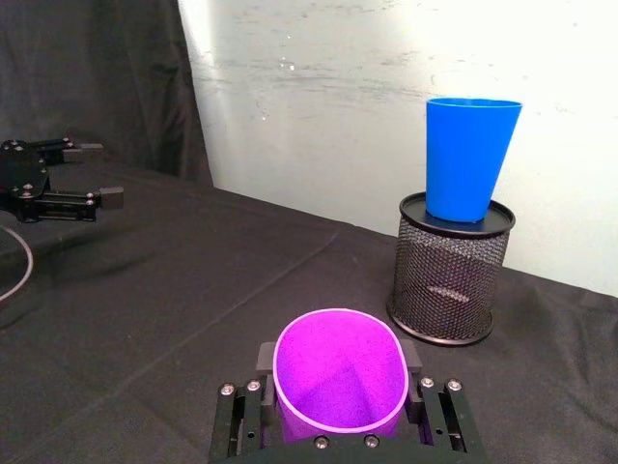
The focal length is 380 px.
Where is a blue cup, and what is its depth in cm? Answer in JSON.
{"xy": [468, 130], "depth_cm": 24.5}
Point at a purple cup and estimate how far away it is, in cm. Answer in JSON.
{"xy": [340, 371], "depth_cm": 16.9}
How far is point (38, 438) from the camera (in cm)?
22.0
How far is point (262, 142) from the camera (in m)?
0.940
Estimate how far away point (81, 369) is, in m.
0.269
